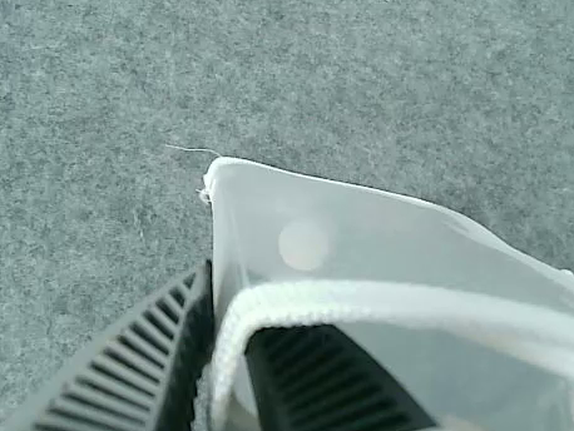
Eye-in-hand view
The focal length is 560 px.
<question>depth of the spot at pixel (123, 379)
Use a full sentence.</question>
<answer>The range from the camera to the spot at pixel (123, 379) is 3.7 in.</answer>
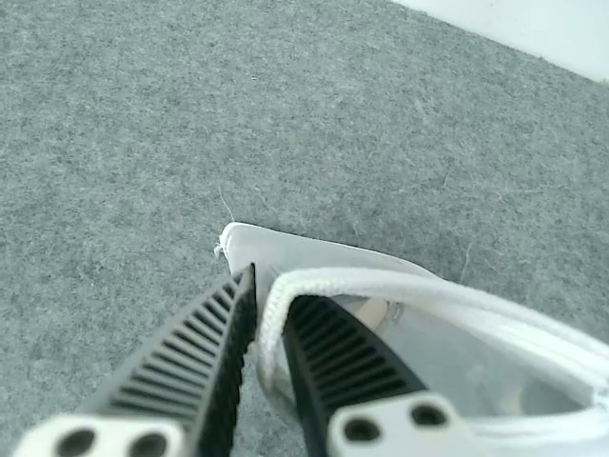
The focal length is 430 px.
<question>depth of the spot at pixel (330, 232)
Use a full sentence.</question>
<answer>The range from the camera to the spot at pixel (330, 232) is 12.2 in.</answer>
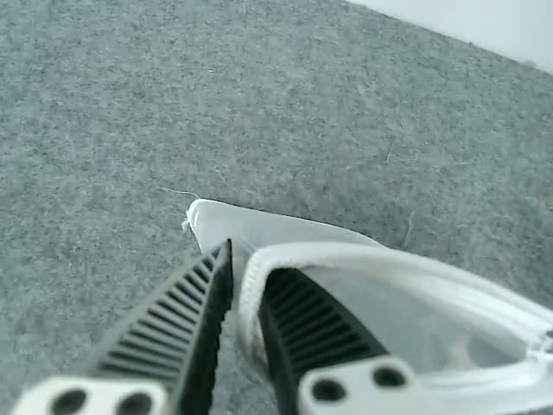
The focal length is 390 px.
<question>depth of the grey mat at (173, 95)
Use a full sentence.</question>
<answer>The range from the camera to the grey mat at (173, 95) is 13.2 in.</answer>
